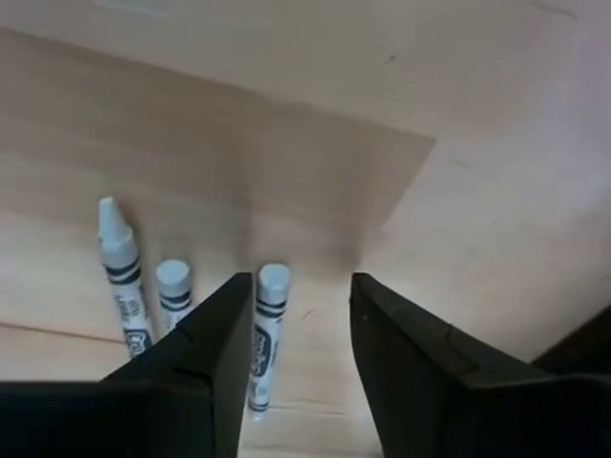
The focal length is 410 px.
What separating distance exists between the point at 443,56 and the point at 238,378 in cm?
7.3

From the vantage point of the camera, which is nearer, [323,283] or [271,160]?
[271,160]

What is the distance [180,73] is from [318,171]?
0.037 m

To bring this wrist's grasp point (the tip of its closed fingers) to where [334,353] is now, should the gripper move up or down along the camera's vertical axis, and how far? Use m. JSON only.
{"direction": "down", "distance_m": 0.028}

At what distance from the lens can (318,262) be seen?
12.0 centimetres

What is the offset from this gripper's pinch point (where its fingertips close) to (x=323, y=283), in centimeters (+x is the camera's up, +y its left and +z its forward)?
(0.2, -0.4, 1.7)

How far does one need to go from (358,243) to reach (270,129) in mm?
43

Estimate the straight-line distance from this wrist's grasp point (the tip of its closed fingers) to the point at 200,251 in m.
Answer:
0.033

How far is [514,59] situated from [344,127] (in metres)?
0.034

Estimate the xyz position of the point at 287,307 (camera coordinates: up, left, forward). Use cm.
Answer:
(-2.4, 0.6, 12.8)

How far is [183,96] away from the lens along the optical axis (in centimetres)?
8.2

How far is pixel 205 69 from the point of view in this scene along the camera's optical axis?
3.09 inches

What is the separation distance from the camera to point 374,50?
79mm

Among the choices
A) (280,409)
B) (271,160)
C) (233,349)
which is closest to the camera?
(233,349)

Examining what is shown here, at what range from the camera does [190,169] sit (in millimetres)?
94

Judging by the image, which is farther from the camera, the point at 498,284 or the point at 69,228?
the point at 498,284

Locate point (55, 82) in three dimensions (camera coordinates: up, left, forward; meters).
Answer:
(0.029, 0.049, 0.077)

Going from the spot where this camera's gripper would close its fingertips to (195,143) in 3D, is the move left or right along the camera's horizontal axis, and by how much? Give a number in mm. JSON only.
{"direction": "left", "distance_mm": 25}

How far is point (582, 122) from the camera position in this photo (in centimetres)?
9.3

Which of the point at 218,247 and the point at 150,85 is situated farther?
the point at 218,247

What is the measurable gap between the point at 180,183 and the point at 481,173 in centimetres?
7.2

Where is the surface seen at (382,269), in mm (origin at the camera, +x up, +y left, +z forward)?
(-12, -22, 122)

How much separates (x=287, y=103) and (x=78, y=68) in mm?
41

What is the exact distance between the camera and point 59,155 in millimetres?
89

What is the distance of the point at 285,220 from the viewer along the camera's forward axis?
108 mm

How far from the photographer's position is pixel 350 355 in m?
0.156

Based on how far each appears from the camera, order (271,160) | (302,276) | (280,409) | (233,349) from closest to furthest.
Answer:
(233,349) < (271,160) < (302,276) < (280,409)
